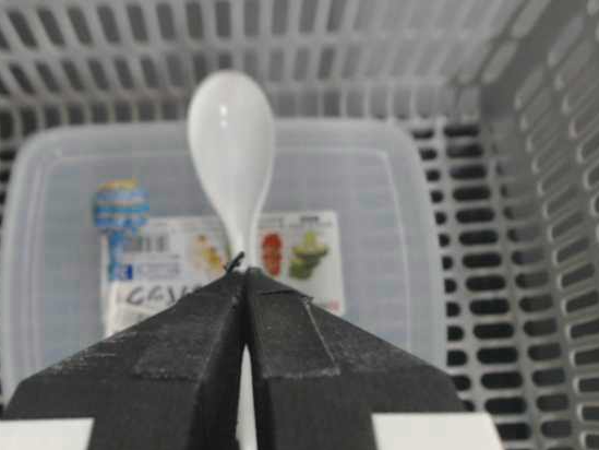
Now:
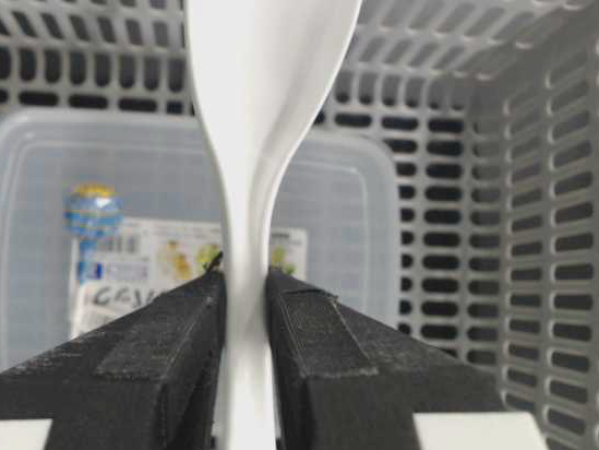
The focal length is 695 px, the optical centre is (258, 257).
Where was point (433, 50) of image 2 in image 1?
[436, 52]
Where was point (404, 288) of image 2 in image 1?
[448, 289]
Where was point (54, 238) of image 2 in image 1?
[83, 244]
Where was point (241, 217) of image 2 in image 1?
moved
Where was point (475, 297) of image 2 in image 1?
[525, 291]
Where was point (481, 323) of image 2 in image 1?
[537, 317]
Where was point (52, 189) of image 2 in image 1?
[80, 198]
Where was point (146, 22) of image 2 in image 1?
[160, 58]
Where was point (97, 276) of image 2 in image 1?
[129, 277]
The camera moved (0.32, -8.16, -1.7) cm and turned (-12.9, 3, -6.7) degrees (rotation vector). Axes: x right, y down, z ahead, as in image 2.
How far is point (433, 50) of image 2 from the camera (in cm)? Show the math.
In image 1: (436, 52)
Lens distortion: small
Corrected for the turn = (436, 52) rotated by (12.9, -3, 6.7) degrees = (447, -106)
Shift in y = -106 − 50 = -156 px
Pixels from centre = -106 − 257 = -363 px
Depth = (focal length × move down − pixels from centre × move ahead) / shift = (695 × (-8.16) − (-363) × (-1.7)) / (-156) = (-5671.2 − 617.1) / (-156) = -6288.3 / (-156) = 40.3 cm
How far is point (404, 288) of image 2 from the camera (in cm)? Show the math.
In image 1: (448, 289)
Lens distortion: small
Corrected for the turn = (448, 289) rotated by (12.9, -3, 6.7) degrees = (415, 152)
Shift in y = 152 − 288 = -136 px
Pixels from centre = 152 − 257 = -105 px
Depth = (focal length × move down − pixels from centre × move ahead) / shift = (695 × (-8.16) − (-105) × (-1.7)) / (-136) = (-5671.2 − 178.5) / (-136) = -5849.7 / (-136) = 43.0 cm
